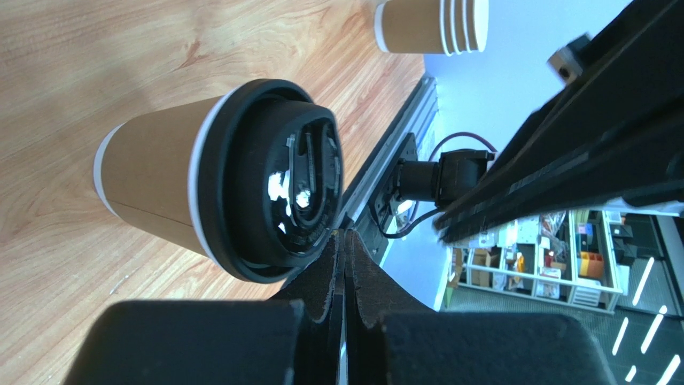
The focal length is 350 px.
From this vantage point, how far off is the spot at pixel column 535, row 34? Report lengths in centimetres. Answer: 62.7 cm
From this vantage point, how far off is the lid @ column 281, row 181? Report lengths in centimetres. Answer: 13.2 cm
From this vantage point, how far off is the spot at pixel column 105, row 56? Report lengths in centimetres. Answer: 17.4 cm
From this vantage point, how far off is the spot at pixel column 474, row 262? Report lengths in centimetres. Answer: 430.3 cm
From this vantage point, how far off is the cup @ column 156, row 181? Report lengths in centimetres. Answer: 13.6 cm
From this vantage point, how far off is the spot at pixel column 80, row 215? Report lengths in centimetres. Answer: 17.0 cm
